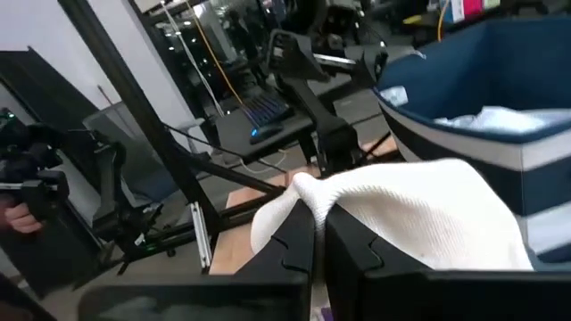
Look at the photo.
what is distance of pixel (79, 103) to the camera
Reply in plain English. From where the picture was taken, pixel (79, 103) is about 248.6 cm away.
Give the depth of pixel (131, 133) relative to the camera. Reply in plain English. Pixel (131, 133) sits 236.2 cm from the camera.
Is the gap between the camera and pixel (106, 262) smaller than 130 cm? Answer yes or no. No
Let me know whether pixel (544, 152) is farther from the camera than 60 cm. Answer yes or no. No
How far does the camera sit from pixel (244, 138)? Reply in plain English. Seen from the camera, pixel (244, 138) lies at a depth of 112.2 cm.
